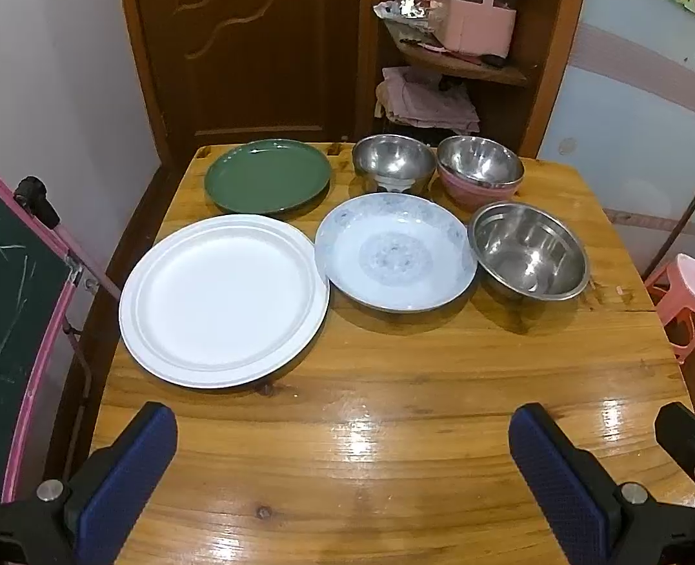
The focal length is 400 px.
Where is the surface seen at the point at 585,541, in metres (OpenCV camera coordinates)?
(0.052, 0.055, 0.061)

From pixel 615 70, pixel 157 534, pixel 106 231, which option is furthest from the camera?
pixel 106 231

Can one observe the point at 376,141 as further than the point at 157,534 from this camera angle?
Yes

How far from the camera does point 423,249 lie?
0.457 m

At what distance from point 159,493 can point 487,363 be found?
33.0cm

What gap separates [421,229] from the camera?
474 mm

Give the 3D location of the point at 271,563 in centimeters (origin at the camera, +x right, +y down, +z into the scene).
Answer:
(-5.8, 21.8, 25.0)

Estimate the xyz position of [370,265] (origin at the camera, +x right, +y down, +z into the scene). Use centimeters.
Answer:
(2.6, -1.9, 43.9)

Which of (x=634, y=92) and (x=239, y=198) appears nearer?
(x=239, y=198)

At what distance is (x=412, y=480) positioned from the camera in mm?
300

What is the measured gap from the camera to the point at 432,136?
1.145 metres

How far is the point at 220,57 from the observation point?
127.0 centimetres

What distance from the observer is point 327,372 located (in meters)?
0.362

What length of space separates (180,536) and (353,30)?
147.5cm

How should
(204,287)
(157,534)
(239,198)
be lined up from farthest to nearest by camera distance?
(239,198) > (204,287) > (157,534)

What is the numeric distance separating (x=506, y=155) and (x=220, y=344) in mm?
441

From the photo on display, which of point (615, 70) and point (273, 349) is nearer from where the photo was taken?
point (273, 349)

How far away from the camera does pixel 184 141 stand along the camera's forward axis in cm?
154.1

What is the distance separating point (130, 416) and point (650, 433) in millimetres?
537

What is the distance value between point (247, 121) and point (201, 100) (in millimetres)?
215

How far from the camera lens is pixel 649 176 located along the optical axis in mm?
933

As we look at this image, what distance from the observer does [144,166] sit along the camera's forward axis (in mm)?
1431

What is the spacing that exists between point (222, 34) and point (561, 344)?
4.732 ft
